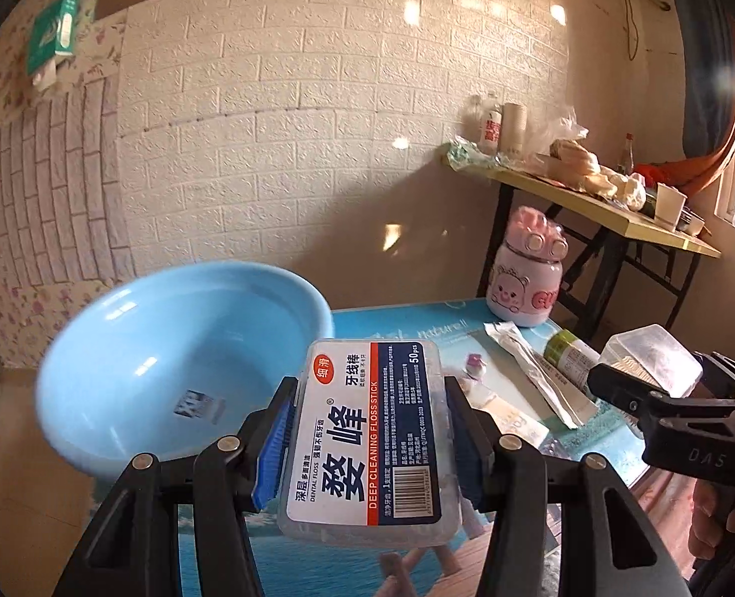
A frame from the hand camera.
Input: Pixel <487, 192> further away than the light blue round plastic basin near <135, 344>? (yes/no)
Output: Yes.
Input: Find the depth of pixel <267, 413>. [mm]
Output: 87
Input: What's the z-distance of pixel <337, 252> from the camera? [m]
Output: 0.856
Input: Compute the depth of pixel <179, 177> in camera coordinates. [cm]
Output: 63.1
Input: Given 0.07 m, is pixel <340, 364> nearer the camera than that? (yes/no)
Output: No.
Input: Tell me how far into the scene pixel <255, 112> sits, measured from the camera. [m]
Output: 0.609
